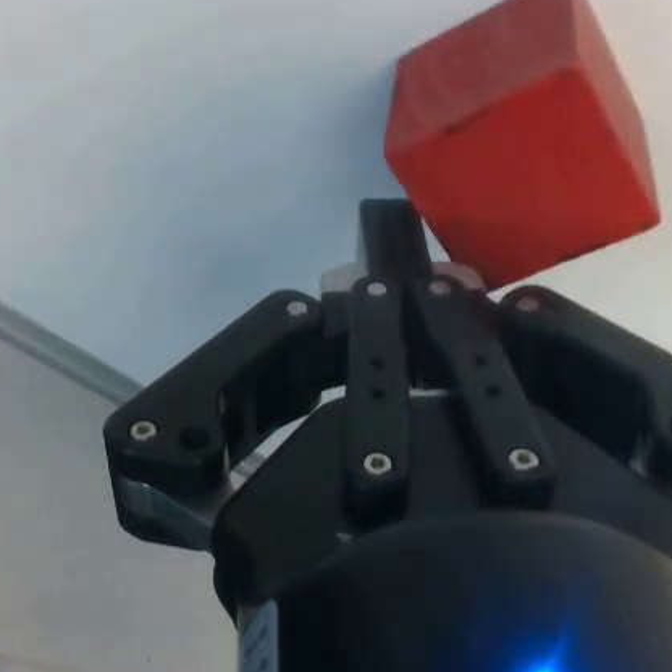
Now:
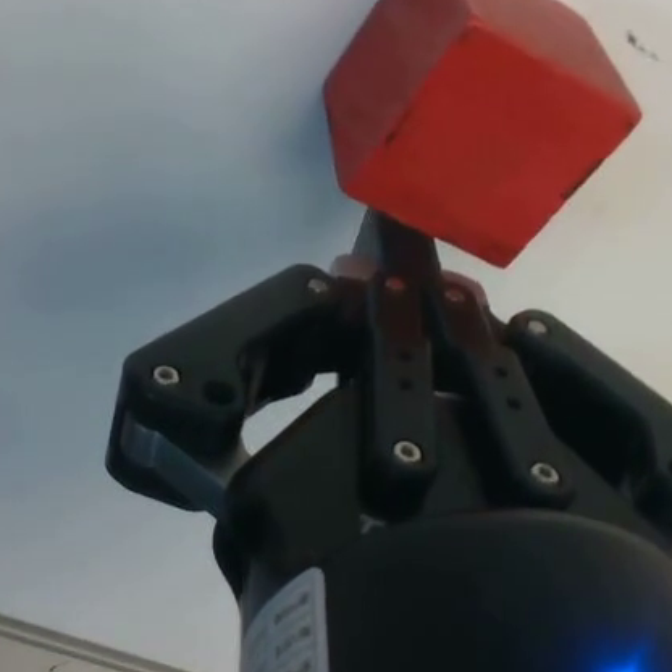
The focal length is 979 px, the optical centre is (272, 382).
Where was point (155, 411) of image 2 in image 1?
moved
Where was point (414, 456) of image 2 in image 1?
moved
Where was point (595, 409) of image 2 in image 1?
moved
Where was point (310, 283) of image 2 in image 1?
moved
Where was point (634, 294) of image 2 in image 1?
out of view
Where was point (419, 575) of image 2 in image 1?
on the gripper
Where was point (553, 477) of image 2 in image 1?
moved
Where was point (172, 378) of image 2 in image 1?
moved
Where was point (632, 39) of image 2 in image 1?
out of view
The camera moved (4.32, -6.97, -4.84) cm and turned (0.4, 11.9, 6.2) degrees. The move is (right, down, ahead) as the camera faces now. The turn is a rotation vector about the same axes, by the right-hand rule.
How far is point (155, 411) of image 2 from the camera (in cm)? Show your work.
In image 1: it moved, so can't triangulate
Estimated depth ~ 15.6 cm
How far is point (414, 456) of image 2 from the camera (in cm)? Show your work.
In image 1: it moved, so can't triangulate
Estimated depth ~ 14.5 cm
